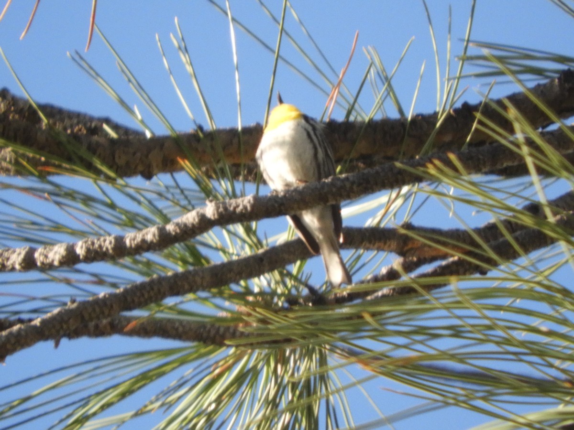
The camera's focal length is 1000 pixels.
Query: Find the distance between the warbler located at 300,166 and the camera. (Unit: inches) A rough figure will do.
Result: The warbler located at 300,166 lies at roughly 25 inches from the camera.
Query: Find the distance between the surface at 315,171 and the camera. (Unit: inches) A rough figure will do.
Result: The surface at 315,171 lies at roughly 25 inches from the camera.
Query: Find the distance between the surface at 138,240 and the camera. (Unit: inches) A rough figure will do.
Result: The surface at 138,240 lies at roughly 16 inches from the camera.
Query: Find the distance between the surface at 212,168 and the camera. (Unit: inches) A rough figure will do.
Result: The surface at 212,168 lies at roughly 20 inches from the camera.
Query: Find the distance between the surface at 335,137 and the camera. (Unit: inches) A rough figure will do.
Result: The surface at 335,137 lies at roughly 21 inches from the camera.
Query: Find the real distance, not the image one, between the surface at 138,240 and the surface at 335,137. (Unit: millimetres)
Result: Between the surface at 138,240 and the surface at 335,137, the distance is 145 millimetres.
